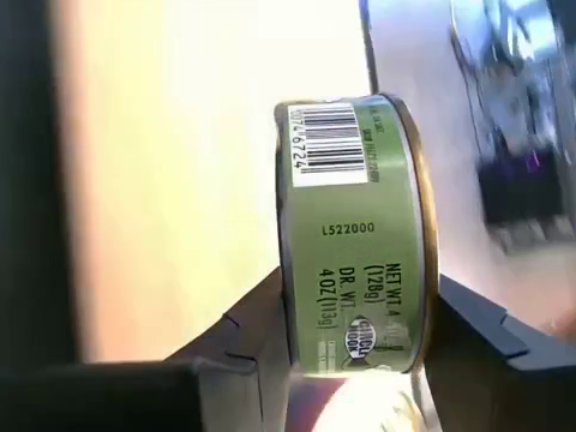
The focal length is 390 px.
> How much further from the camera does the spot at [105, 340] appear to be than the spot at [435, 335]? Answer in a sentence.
Taking the spot at [435, 335] as the reference, the spot at [105, 340] is farther away by 3.0 inches.
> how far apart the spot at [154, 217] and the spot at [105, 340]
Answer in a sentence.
A straight line from the spot at [154, 217] to the spot at [105, 340] would be 2.1 inches long.
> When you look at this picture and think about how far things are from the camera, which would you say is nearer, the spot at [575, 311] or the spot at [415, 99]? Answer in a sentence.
Of the spot at [575, 311] and the spot at [415, 99], the shallower in depth is the spot at [415, 99].
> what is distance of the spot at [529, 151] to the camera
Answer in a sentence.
The estimated depth of the spot at [529, 151] from the camera is 95.3 inches.
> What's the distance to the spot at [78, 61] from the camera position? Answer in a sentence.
The spot at [78, 61] lies at roughly 6.6 inches from the camera.
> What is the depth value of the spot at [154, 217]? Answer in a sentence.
Along the camera's viewing axis, the spot at [154, 217] is 7.0 inches out.
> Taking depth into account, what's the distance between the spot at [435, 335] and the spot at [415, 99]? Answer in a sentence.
A straight line from the spot at [435, 335] to the spot at [415, 99] would be 90.4 inches long.
